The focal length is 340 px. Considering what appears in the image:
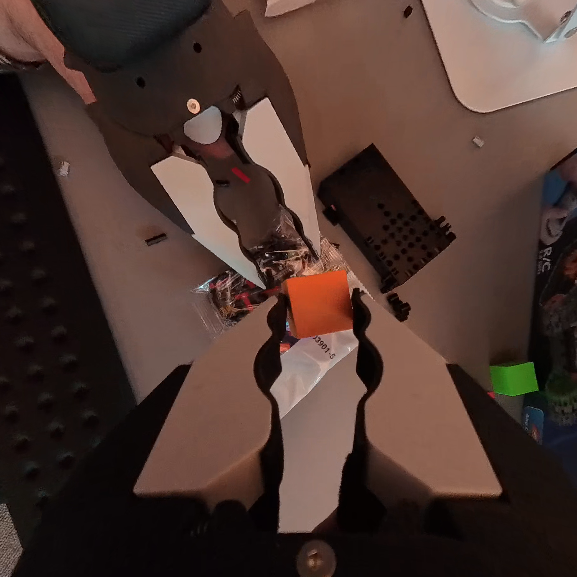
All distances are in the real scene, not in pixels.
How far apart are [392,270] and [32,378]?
0.279 m

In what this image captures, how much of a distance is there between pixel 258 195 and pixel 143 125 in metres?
0.128

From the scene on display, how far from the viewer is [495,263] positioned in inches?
11.73

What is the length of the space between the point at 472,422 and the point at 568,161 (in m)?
0.324

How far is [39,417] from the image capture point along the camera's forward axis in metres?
0.248

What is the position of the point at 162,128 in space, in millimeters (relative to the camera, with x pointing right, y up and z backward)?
(-60, 76, -184)

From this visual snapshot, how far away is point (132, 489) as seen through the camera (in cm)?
6.1

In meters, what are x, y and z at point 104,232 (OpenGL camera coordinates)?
(-0.143, 0.040, -0.291)

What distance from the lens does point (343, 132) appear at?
0.313 m

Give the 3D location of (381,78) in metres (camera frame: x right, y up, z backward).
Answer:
(0.087, 0.185, -0.322)

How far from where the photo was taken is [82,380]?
0.830 feet

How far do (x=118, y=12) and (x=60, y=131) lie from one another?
0.249m

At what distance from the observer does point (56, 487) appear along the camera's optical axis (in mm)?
240

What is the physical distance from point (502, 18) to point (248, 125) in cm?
30.2

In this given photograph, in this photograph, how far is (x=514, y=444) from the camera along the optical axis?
0.209ft

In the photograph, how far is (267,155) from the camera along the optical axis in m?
0.204

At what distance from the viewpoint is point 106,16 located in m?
0.098
